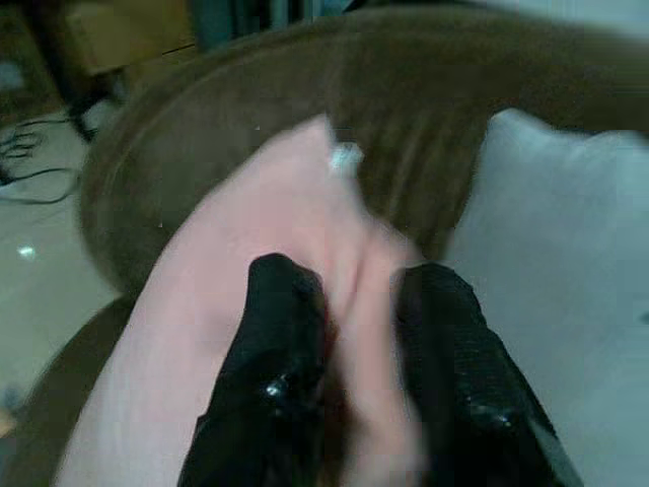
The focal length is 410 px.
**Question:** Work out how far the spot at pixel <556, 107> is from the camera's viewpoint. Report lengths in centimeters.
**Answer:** Approximately 39.9 centimeters.

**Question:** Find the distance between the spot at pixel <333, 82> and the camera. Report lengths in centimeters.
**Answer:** 47.9 centimeters or so.

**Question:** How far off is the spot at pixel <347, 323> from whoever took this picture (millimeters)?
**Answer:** The spot at pixel <347, 323> sits about 88 millimeters away.

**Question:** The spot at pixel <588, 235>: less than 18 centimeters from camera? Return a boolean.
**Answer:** False

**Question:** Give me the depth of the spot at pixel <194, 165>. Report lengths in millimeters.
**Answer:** Roughly 480 millimeters from the viewpoint.

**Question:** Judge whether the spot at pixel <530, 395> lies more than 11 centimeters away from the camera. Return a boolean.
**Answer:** False

